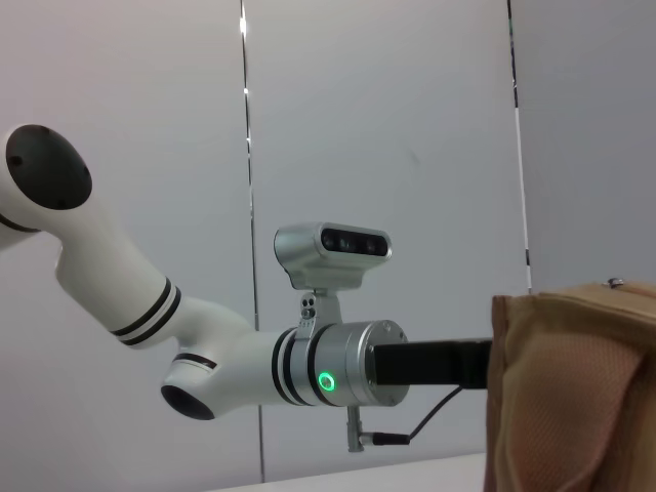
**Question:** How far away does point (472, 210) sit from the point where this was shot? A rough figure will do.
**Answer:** Maybe 37in.

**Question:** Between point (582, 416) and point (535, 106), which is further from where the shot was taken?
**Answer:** Point (535, 106) sits farther back.

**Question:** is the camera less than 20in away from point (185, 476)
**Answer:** nope

